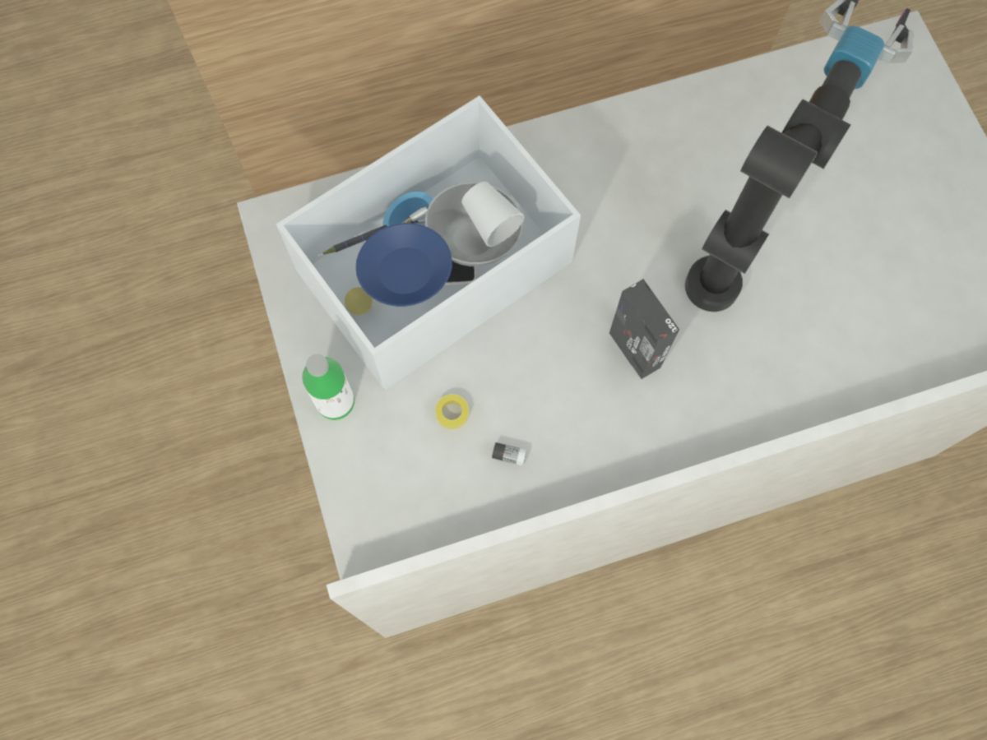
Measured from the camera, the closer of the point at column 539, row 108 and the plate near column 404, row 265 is the plate near column 404, row 265.
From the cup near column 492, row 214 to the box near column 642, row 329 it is 0.29 m.
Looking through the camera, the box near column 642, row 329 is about 1.51 m away.
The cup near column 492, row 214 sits 1.55 m from the camera.
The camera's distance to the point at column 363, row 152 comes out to 2.36 m.
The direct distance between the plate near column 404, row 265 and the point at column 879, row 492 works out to 1.32 m.
